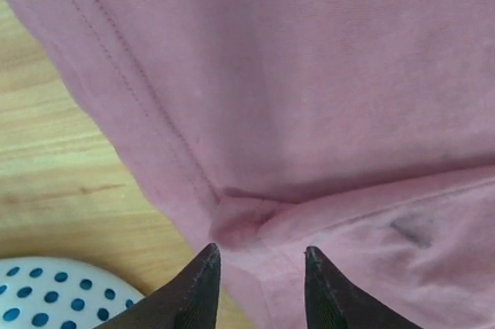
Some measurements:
gripper has to go left to reach the cloth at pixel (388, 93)? Reply YES or NO.
NO
Going 2 cm along the direction the fingers point: short of the cloth still? Reply YES or NO.
YES
